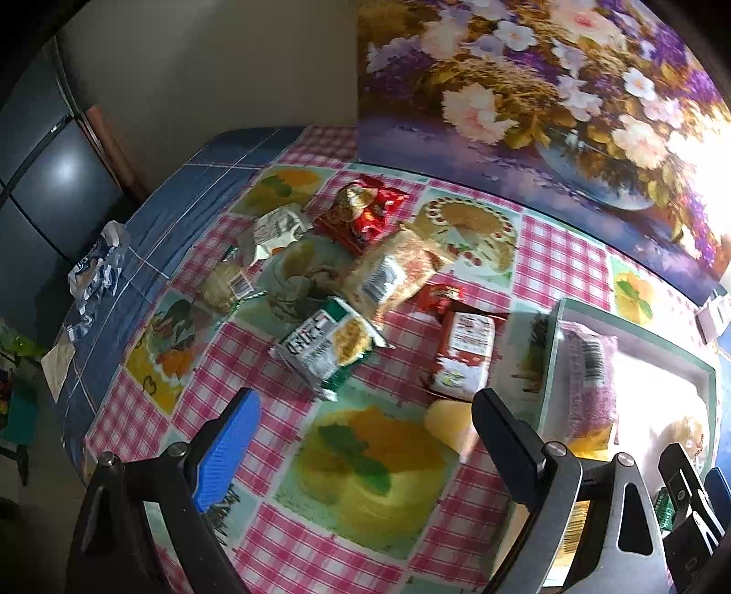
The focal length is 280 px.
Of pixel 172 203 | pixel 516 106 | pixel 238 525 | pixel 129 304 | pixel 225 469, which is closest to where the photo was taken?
pixel 225 469

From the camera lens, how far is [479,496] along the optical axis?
16.2cm

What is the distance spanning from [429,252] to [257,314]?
0.552ft

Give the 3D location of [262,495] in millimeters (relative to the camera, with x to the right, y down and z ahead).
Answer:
(-81, 145, 178)

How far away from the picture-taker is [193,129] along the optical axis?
0.557m

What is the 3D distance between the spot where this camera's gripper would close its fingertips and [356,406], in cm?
8.5

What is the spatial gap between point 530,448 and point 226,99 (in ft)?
2.467

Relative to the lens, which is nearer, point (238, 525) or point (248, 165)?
point (238, 525)

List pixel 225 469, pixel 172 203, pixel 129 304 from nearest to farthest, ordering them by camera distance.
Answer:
1. pixel 225 469
2. pixel 129 304
3. pixel 172 203

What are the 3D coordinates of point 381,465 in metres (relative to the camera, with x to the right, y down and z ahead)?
(0.012, 0.111, 0.184)

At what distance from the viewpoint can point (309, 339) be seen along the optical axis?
21.0 centimetres

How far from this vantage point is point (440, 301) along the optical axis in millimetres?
215

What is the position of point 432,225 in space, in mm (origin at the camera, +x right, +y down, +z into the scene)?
(73, -93, 283)

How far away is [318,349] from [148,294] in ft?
0.904

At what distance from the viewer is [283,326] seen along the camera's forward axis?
24.8cm

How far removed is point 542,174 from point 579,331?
0.620ft

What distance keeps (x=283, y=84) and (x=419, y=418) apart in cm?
58.1

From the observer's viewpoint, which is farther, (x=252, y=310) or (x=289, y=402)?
(x=252, y=310)

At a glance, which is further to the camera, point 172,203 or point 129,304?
point 172,203

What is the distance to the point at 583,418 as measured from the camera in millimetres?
146

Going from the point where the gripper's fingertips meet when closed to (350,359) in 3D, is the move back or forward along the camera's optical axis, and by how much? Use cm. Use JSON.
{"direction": "forward", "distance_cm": 6.9}

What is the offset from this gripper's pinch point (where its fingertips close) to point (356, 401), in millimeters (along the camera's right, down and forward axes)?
(-6, 33, 79)

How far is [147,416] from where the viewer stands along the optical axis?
8.50 inches

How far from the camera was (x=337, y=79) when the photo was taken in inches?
13.72

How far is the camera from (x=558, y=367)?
19.4cm

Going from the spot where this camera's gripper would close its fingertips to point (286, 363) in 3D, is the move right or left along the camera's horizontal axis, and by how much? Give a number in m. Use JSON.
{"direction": "left", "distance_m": 0.060}

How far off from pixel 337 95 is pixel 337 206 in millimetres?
282
